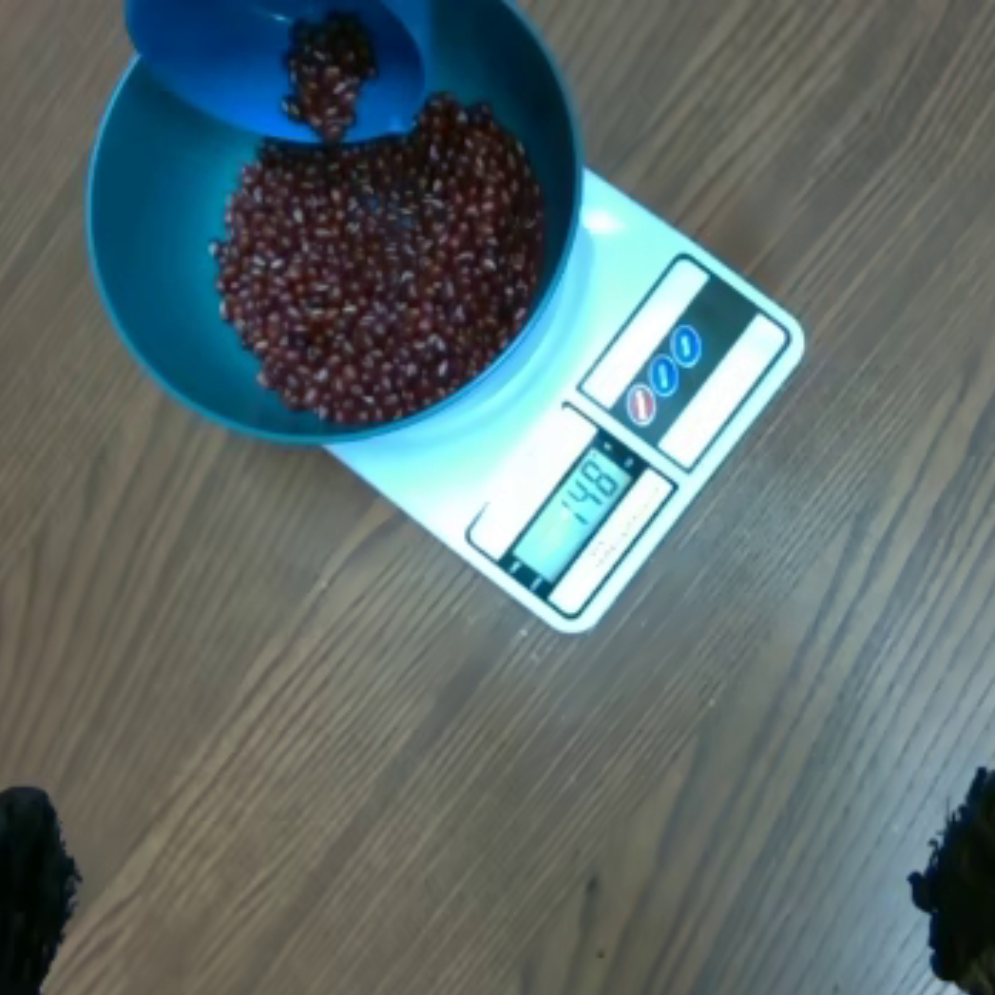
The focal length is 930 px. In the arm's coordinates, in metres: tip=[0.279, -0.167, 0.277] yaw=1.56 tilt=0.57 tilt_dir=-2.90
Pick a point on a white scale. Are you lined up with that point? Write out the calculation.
White scale: at (551, 474)
Spot straight below the gripper: (624, 663)
Offset right in the image ~ -0.028 m
Offset up in the image ~ 0.075 m
Image right, in the arm's axes = (cos(yaw), sin(yaw)) = (cos(1.56), sin(1.56)) = (0.011, 1.000)
Image up, in the arm's axes = (-sin(yaw), cos(yaw)) = (-1.000, 0.011)
Move = offset right * image right + offset up * image up = -0.028 * (0.011, 1.000) + 0.075 * (-1.000, 0.011) = (-0.075, -0.027) m
Goal = tip + move = (0.279, -0.167) + (-0.075, -0.027) = (0.204, -0.194) m
Length of the move = sqrt((-0.075)**2 + (-0.027)**2) = 0.080 m
Lined up (within 0.02 m)? 0.080 >= 0.02, so no
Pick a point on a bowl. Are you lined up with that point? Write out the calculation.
Bowl: at (169, 155)
Spot straight below the gripper: (624, 663)
Offset right in the image ~ -0.161 m
Offset up in the image ~ 0.184 m
Image right, in the arm's axes = (cos(yaw), sin(yaw)) = (cos(1.56), sin(1.56)) = (0.011, 1.000)
Image up, in the arm's axes = (-sin(yaw), cos(yaw)) = (-1.000, 0.011)
Move = offset right * image right + offset up * image up = -0.161 * (0.011, 1.000) + 0.184 * (-1.000, 0.011) = (-0.186, -0.159) m
Goal = tip + move = (0.279, -0.167) + (-0.186, -0.159) = (0.093, -0.326) m
Length of the move = sqrt((-0.186)**2 + (-0.159)**2) = 0.245 m
Lined up (within 0.02 m)? 0.245 >= 0.02, so no
